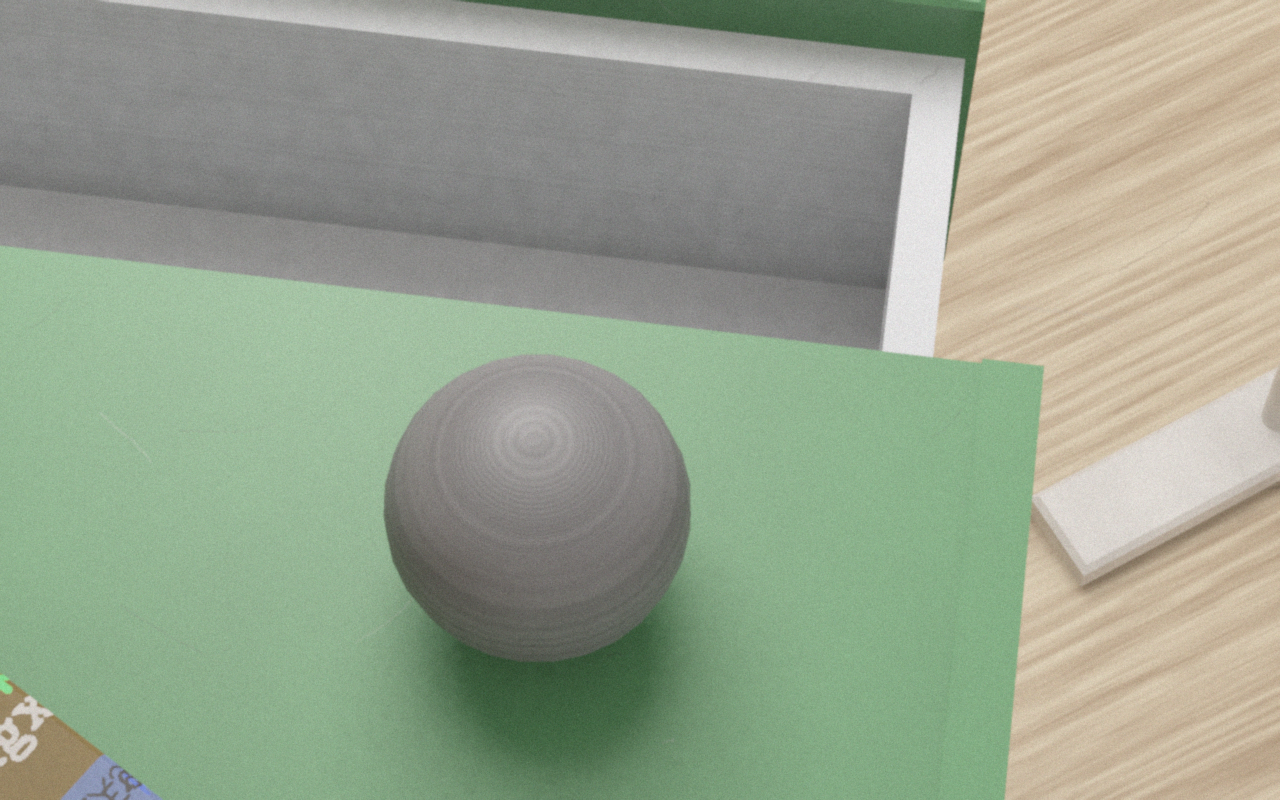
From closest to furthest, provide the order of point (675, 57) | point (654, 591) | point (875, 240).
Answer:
point (654, 591), point (675, 57), point (875, 240)

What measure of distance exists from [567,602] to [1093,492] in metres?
0.591

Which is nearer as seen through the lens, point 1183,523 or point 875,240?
point 875,240

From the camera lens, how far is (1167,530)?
1027 mm

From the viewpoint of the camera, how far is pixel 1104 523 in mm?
1026

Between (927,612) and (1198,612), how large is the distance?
550 mm

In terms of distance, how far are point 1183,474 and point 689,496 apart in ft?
1.912

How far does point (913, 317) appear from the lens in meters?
0.544

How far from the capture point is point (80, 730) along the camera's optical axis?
0.483 meters

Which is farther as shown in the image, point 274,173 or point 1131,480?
point 1131,480

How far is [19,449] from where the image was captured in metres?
0.503

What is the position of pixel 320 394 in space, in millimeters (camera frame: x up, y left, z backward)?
(1, 47, -507)

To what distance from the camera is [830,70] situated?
565 millimetres

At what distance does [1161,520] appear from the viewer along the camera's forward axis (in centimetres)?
102.6

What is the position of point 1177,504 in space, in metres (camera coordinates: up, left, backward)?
(-0.031, -0.162, -1.029)

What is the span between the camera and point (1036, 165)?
1097 mm
